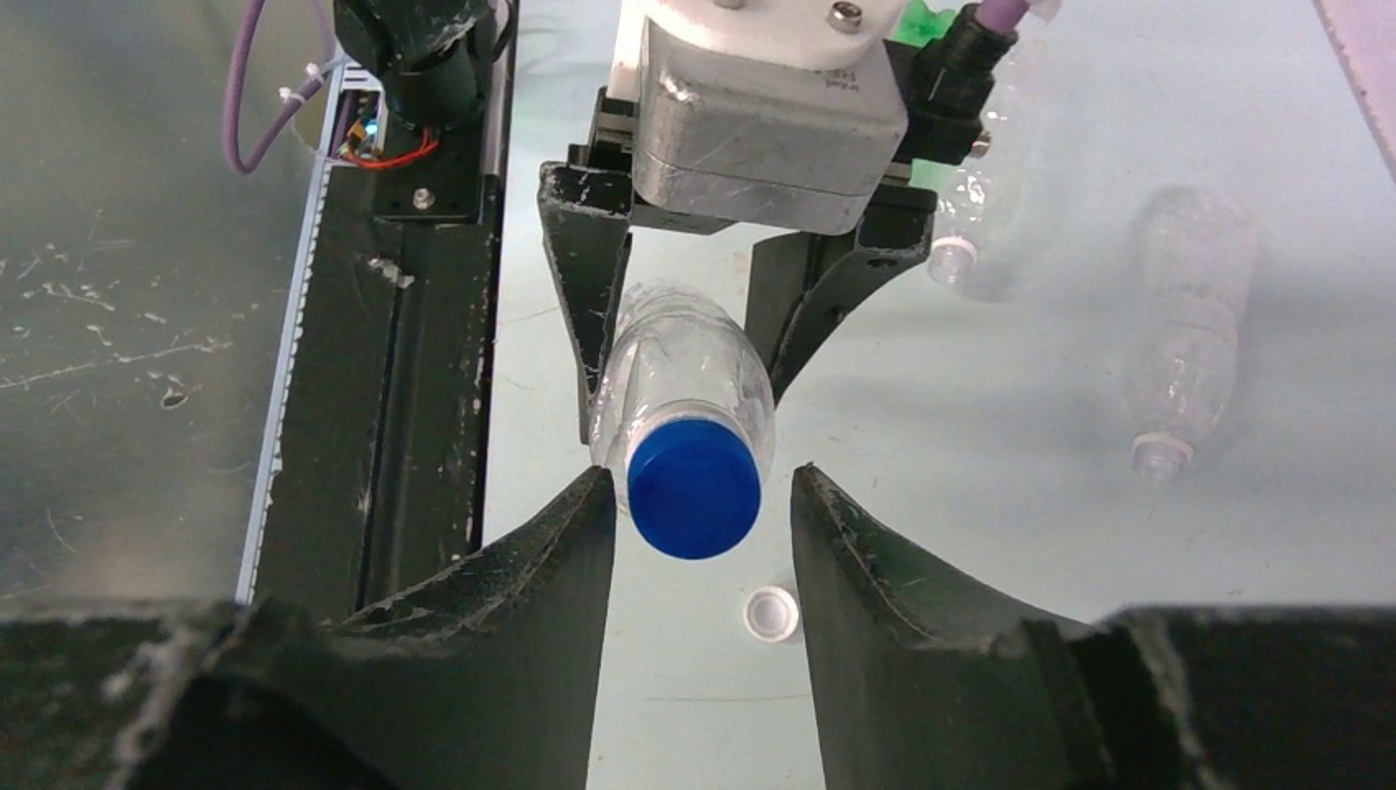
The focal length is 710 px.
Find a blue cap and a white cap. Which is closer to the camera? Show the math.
Blue cap: at (695, 478), depth ~ 15.1 cm
White cap: at (772, 608), depth ~ 41.5 cm
Comparison: 15.1 < 41.5
Closer to the camera: blue cap
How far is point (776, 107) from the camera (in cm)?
10.8
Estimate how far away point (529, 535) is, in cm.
10.5
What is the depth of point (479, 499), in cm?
42.9
